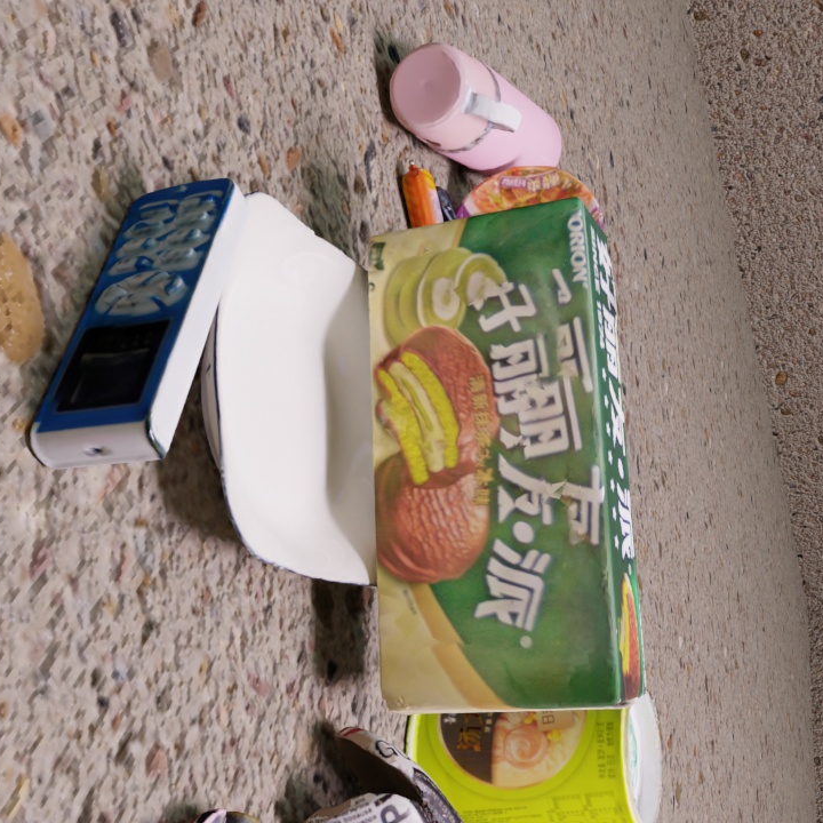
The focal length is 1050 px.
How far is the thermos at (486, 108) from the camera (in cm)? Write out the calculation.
Edge pixels: (400, 62), (556, 166)
True size parallel to the image plane ~ 13.2 cm
Apparent size = sqrt((556 - 400)**2 + (166 - 62)**2) = 187 px
Depth = focal length * true size / apparent size = 1050 * 13.2 / 187 = 74.1 cm
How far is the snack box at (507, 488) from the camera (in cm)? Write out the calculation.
Edge pixels: (490, 212), (513, 710)
True size parallel to the image plane ~ 24.4 cm
Apparent size = sqrt((513 - 490)**2 + (710 - 212)**2) = 499 px
Depth = focal length * true size / apparent size = 1050 * 24.4 / 499 = 51.3 cm
